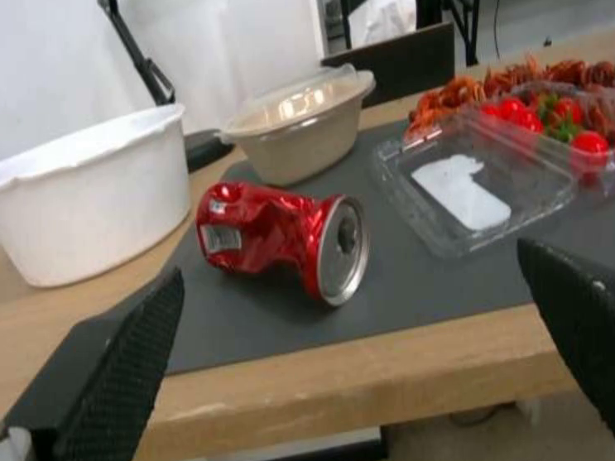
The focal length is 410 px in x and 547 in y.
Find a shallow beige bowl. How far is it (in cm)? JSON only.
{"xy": [302, 128], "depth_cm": 40.7}
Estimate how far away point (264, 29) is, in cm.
72.5
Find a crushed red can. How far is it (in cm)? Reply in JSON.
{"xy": [281, 239], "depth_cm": 25.2}
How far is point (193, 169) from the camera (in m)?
0.637
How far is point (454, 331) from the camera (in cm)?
20.5
